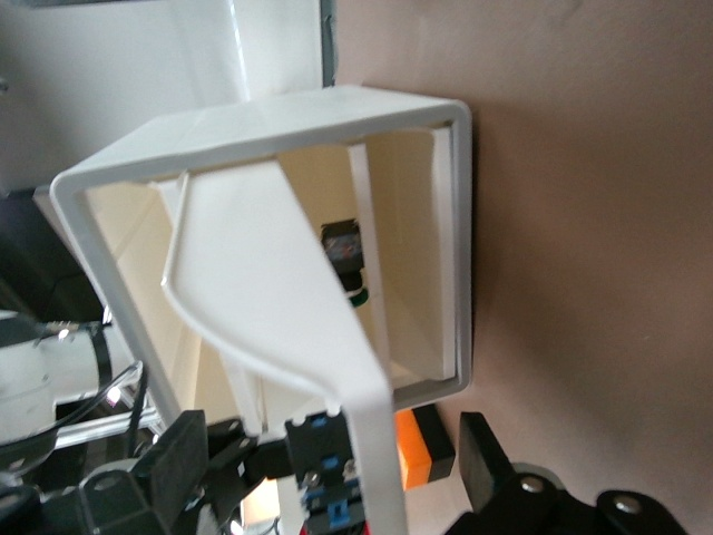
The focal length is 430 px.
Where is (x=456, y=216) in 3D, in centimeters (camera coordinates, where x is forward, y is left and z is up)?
(35.6, -7.9, 4.6)

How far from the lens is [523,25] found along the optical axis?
0.823 feet

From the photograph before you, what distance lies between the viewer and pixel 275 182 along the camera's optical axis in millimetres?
277

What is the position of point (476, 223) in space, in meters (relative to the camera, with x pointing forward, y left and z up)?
(0.364, -0.098, 0.041)

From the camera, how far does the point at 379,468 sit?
0.134m

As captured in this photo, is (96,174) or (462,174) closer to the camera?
(96,174)

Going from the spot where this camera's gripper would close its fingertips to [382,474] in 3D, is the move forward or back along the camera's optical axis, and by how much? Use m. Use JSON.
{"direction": "back", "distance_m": 0.029}

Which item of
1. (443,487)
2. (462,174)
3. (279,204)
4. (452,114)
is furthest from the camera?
(443,487)

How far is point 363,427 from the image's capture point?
12.9 centimetres

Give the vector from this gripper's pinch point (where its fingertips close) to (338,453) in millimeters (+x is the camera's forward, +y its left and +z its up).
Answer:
(85, 2, -43)

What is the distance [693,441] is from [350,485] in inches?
6.76

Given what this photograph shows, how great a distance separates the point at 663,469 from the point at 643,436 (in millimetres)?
16

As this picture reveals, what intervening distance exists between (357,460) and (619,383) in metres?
0.173

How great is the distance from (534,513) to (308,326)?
8.8cm

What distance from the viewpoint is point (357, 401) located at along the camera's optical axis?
127 millimetres

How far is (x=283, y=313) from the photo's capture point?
0.520 feet

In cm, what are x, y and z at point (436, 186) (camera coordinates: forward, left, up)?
(35.8, -6.3, 7.1)

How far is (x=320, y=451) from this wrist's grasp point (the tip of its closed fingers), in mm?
96

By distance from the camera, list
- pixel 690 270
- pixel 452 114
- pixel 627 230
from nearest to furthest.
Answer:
1. pixel 690 270
2. pixel 627 230
3. pixel 452 114

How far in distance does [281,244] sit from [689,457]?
21.4cm

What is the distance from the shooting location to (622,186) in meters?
0.205

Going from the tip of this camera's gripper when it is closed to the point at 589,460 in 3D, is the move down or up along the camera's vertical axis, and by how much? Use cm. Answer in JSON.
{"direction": "down", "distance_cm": 5.7}

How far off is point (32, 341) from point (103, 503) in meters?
0.532

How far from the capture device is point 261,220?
230 millimetres

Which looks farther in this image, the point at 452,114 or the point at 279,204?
the point at 452,114

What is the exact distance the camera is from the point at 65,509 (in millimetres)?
101
